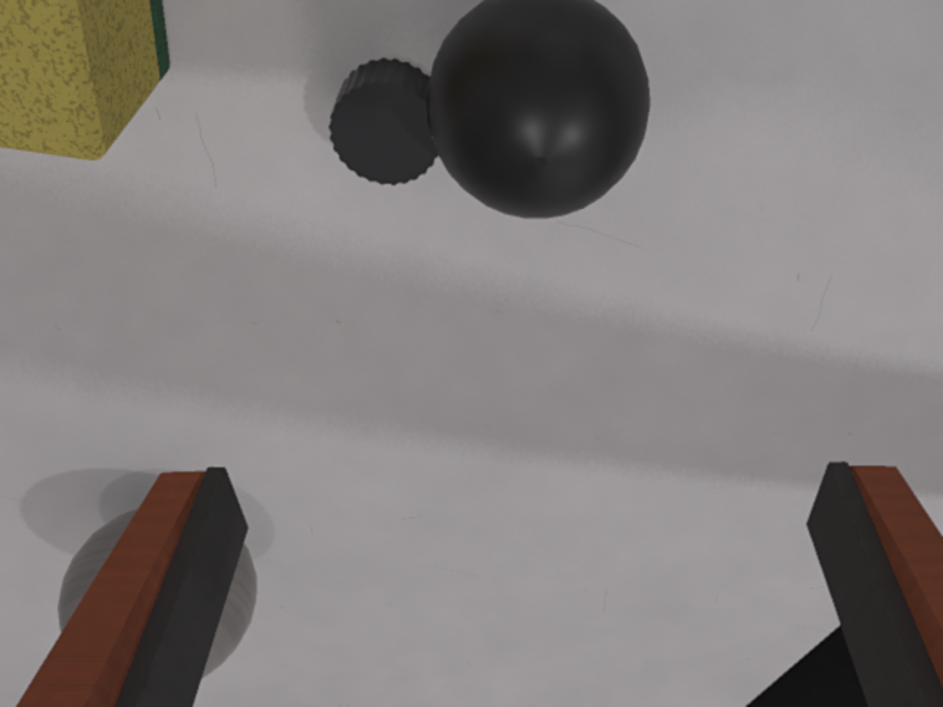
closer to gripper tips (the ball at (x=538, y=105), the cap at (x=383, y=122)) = The ball.
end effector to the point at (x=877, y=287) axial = 4in.
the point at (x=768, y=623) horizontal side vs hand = Right.
